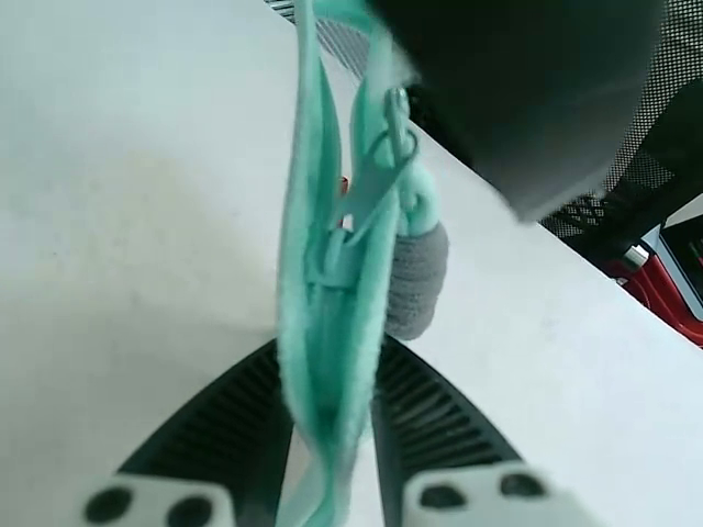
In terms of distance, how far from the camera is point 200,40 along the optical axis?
1.489ft

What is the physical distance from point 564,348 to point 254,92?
1.128ft

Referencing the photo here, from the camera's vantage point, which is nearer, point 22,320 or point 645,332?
point 22,320

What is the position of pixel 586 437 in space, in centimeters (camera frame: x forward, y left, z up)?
(36.2, -16.1, -12.7)

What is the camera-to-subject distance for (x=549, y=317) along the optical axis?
42.2 centimetres

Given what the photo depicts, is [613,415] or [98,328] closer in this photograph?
[98,328]

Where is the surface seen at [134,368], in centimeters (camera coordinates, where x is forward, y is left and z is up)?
(26.2, 12.1, -5.5)

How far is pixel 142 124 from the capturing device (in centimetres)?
36.5

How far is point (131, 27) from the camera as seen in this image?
1.393 ft

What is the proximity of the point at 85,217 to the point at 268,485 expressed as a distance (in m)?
0.27

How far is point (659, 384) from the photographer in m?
0.43

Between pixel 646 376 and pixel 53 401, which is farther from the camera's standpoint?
pixel 646 376

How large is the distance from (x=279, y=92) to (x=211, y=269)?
212 millimetres

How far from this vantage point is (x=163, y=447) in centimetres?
8.5

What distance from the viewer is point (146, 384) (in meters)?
0.26

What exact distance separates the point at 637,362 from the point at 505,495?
0.42 m

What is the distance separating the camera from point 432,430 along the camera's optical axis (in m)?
0.09

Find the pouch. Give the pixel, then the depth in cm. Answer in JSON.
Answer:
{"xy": [330, 286], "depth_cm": 11.0}
